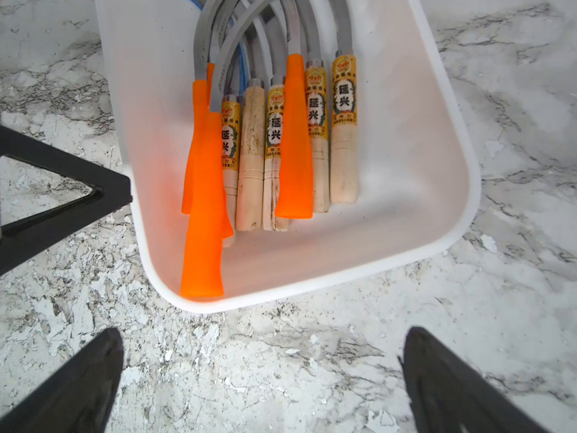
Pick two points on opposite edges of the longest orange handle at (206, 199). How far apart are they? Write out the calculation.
Physical span ≈ 15.1 cm
Edge pixels: (201, 297), (212, 112)
Span in pixels = √((212 − 201)² + (297 − 112)²) = 185 px
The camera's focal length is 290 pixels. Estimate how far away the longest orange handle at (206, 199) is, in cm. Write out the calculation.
Distance from the camera = focal length × physical span / span in pixels = 290 × 15.1 / 185 = 23.7 cm
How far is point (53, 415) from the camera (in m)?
0.067
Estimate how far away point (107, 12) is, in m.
0.256
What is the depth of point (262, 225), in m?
0.262
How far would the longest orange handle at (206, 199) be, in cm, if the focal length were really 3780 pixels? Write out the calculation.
Distance from the camera = focal length × physical span / span in pixels = 3780 × 15.1 / 185 = 308.5 cm
